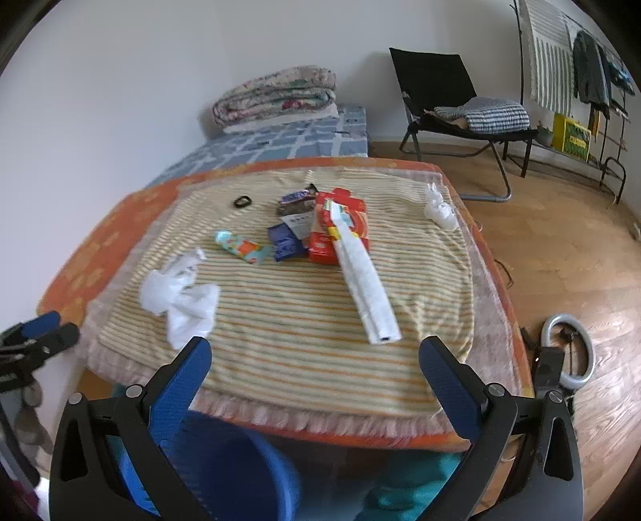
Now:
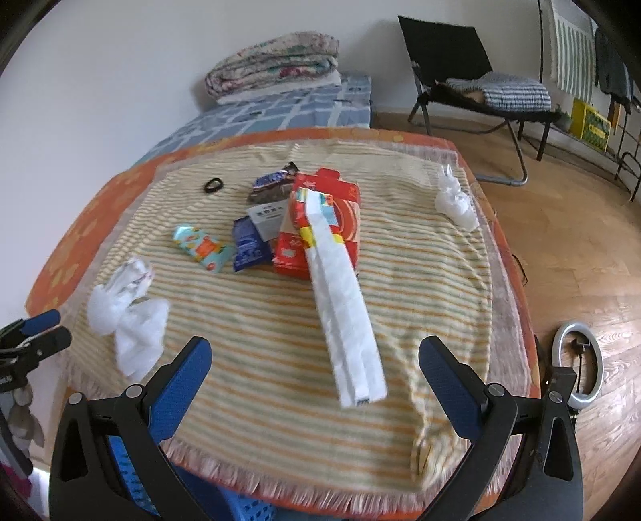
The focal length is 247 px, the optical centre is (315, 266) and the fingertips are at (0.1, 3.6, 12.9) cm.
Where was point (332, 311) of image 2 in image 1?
[356, 281]
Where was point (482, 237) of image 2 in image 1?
[462, 234]
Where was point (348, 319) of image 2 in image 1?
[369, 285]
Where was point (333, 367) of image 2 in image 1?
[361, 316]
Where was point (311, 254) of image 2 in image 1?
[338, 245]
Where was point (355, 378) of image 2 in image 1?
[378, 323]
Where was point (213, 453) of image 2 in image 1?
[267, 399]
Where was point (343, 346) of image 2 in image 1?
[367, 302]
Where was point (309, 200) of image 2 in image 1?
[333, 209]
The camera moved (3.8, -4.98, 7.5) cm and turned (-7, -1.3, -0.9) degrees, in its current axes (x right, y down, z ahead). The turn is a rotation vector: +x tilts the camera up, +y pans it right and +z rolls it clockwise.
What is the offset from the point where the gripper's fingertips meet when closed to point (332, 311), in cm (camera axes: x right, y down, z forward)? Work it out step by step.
Match in image 1: (356, 281)
Lens distortion: small
Without the rotation = (356, 281) rotated by (7, 1.3, 0.9) degrees = (362, 251)
Parallax in y = 251 - 311 = -60 px
Pixels from centre = 251 - 266 = -15 px
Depth = (focal length * move down - pixels from centre * move ahead) / parallax = (247 * (-4.98) - (-15) * 7.5) / (-60) = (-1230.06 - (-112.5)) / (-60) = -1117.56 / (-60) = 18.6 cm
Right of the camera = (x - centre x) * depth / focal length = (332 - 315) * 18.6 / 247 = 1.3 cm
Down from the camera = (y - centre y) * depth / focal length = (311 - 266) * 18.6 / 247 = 3.4 cm
Offset = (right, down, depth) - fingertips = (1.3, 3.4, 18.6) - (0.1, 3.6, 12.9) = (1.2, -0.2, 5.7) cm
Would closing now pinch that exact spot? no
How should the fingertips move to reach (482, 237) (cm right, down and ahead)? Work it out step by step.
Match in image 1: (462, 234)
Lens distortion: significant, but it mostly cancels in the depth
Without the rotation = (462, 234) rotated by (7, 1.3, 0.9) degrees = (474, 204)
Parallax in y = 204 - 237 = -33 px
Pixels from centre = 204 - 266 = -62 px
Depth = (focal length * move down - pixels from centre * move ahead) / parallax = (247 * (-4.98) - (-62) * 7.5) / (-33) = (-1230.06 - (-465)) / (-33) = -765.06 / (-33) = 23.2 cm
Right of the camera ≈ 18.9 cm
Down from the camera ≈ -3.3 cm
Offset = (right, down, depth) - fingertips = (18.9, -3.3, 23.2) - (0.1, 3.6, 12.9) = (18.8, -6.9, 10.3) cm
Would closing now pinch that exact spot? no
